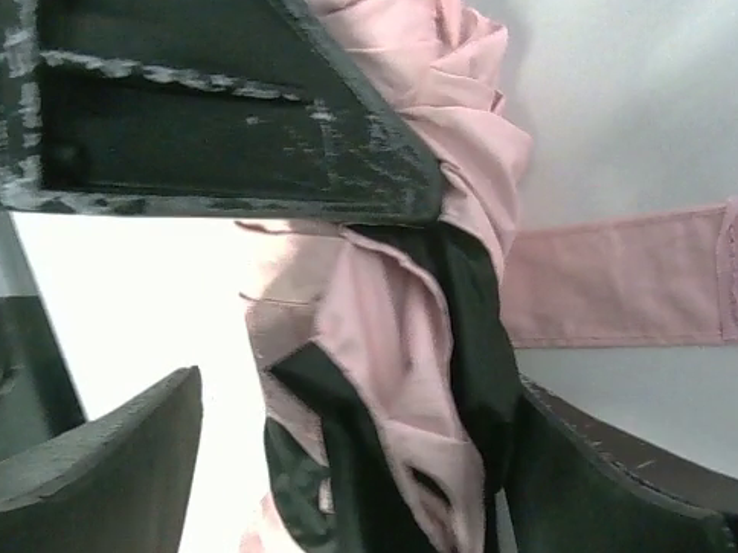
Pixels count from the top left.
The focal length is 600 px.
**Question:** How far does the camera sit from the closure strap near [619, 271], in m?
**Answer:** 0.142

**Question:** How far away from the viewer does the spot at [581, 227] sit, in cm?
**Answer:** 14.7

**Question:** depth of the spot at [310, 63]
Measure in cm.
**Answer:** 11.3

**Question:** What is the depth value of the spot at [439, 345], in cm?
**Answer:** 12.1

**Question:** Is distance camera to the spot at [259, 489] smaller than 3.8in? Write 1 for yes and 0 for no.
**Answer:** 0

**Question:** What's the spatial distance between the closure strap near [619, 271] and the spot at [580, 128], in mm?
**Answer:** 36

